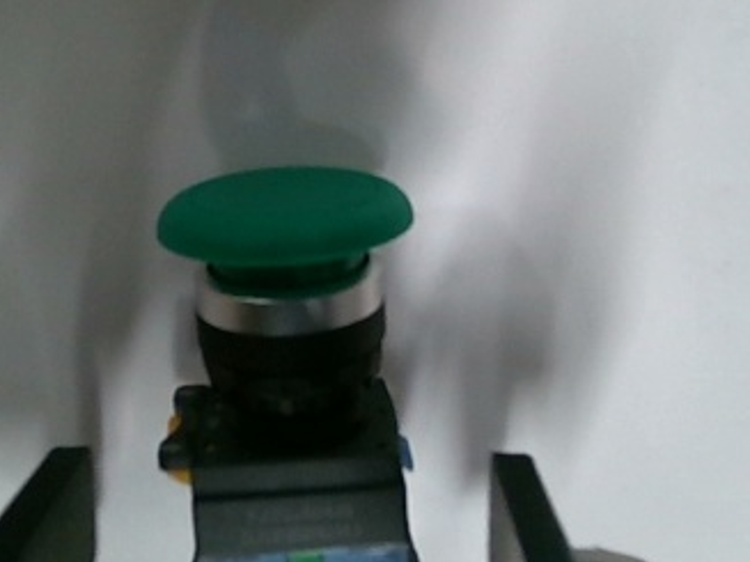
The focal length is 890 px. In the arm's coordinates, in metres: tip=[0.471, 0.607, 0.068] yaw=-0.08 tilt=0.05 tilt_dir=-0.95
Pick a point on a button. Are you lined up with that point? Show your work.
Button: at (290, 303)
Spot straight below the gripper: (298, 491)
Error right in the picture ≈ 0.000 m
Error up in the picture ≈ 0.046 m
Picture right, in the arm's axes = (cos(yaw), sin(yaw)) = (cos(-0.08), sin(-0.08)) = (0.997, -0.080)
Picture up, in the arm's axes = (-sin(yaw), cos(yaw)) = (0.080, 0.997)
Move = error right × picture right + error up × picture up = 0.000 × (0.997, -0.080) + 0.046 × (0.080, 0.997) = (0.004, 0.046) m
Target = tip + move = (0.471, 0.607) + (0.004, 0.046) = (0.475, 0.653) m
Length of the move = √(0.004² + 0.046²) = 0.046 m
Lined up (within 0.02 m)? 0.046 ≥ 0.02, so no
